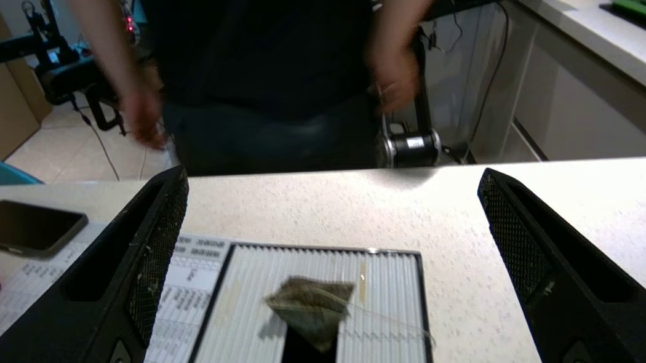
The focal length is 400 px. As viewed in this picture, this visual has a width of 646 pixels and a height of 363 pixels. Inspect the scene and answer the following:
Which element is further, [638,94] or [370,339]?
[638,94]

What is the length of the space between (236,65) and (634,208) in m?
0.552

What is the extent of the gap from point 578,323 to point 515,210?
3.5 centimetres

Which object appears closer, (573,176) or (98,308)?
(98,308)

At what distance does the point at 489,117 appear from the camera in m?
1.693

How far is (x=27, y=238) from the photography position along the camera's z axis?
501 mm

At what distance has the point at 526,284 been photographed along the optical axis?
107 millimetres

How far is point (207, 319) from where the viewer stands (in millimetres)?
245

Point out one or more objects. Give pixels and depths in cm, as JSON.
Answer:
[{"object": "tissue box", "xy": [386, 355], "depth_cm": 21.6}, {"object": "tea bag", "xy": [314, 309], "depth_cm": 22.8}]

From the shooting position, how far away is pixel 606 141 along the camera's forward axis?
1002mm

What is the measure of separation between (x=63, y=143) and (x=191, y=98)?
202.2cm

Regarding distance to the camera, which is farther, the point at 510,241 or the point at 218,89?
the point at 218,89

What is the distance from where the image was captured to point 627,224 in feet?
1.598

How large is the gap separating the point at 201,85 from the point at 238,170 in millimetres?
156

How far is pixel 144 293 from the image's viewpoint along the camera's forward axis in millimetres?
88

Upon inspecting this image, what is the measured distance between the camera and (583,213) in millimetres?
505

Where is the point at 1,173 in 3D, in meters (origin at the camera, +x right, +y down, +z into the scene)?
(-0.794, -0.020, 0.943)

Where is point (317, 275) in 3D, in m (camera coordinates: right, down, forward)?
(-0.004, 0.062, 0.263)
